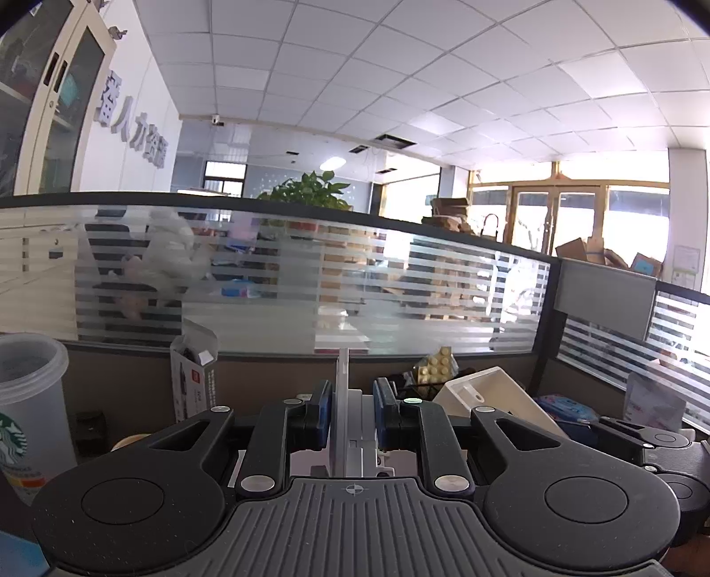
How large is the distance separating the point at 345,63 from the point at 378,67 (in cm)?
30.0

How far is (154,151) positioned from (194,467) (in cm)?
402.9

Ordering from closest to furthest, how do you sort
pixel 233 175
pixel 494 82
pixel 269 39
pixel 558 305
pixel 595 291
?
pixel 595 291, pixel 558 305, pixel 269 39, pixel 494 82, pixel 233 175

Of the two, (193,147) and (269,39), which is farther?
(193,147)

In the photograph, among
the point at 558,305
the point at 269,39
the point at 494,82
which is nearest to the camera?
the point at 558,305

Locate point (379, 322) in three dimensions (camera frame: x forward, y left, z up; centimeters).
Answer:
(51.9, -3.5, -2.5)

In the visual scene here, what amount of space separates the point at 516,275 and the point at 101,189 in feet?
8.910

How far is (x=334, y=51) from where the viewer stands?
217.1 centimetres

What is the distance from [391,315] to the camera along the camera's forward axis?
1.718 feet

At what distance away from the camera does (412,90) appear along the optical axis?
2.783 metres

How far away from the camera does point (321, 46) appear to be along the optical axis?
208.7cm

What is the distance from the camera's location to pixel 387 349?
0.536 metres

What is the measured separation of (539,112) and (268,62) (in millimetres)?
2673

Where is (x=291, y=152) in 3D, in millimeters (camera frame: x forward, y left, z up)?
(4767, 1033, 2434)

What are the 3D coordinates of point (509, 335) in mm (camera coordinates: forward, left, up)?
(632, -316, -61)

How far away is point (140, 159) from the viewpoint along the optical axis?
2.559 metres

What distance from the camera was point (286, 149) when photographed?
4696 millimetres

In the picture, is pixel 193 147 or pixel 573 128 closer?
pixel 573 128

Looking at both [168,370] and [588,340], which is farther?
[588,340]

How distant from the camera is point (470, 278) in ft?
1.840

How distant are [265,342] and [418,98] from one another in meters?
3.449

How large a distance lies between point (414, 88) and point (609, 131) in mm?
2115

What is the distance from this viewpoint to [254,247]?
428 mm
